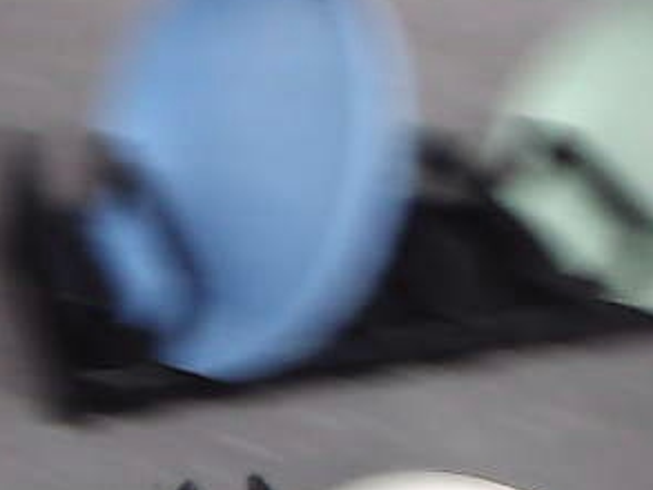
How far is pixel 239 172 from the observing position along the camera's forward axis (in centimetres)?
49.1

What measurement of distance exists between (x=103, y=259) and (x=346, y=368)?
131 mm

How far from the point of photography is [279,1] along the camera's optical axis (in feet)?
1.574

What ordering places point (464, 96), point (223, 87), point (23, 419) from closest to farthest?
point (23, 419) → point (223, 87) → point (464, 96)

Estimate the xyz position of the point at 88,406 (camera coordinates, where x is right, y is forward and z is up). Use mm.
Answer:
(-104, 435, -71)

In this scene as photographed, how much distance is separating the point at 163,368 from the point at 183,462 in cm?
4.3

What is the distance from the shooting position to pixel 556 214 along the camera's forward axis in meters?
0.635

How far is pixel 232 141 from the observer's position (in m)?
0.499

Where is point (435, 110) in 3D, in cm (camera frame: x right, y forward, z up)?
(7.9, 75.3, 9.8)

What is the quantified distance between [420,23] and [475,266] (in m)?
0.341

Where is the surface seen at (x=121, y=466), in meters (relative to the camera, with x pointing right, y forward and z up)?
(-0.090, 0.435, -0.097)

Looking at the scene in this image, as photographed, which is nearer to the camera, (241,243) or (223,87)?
(241,243)

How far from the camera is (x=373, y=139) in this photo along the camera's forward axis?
401mm

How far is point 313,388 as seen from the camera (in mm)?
504

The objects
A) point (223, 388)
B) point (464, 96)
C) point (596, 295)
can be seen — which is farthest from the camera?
point (464, 96)

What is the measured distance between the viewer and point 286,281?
0.444 metres

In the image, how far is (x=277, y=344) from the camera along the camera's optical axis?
42.1 centimetres

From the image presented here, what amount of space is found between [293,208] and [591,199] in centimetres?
24.5

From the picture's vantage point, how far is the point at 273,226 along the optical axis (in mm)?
461

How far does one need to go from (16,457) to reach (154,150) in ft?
0.590

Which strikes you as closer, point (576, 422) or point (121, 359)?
point (121, 359)

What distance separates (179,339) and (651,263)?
276 millimetres

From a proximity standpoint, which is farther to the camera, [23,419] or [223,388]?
[223,388]
